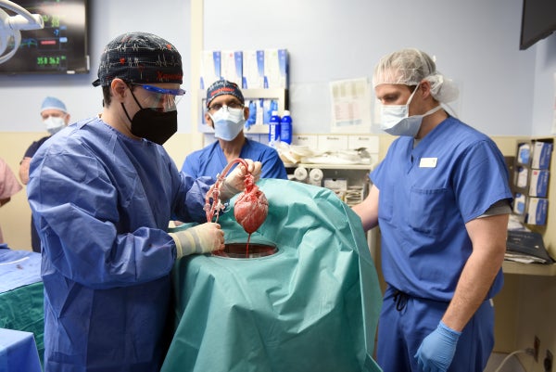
Of the white surgical mask at 402,119 and the safety glasses, which has the smaller depth?
safety glasses
how big is the white surgical mask at 402,119 lengthwise
[m] Leave out the unit.
0.18
Between the black face mask at 153,123 and the white hair net, which is further from where the shot was taken?
white hair net
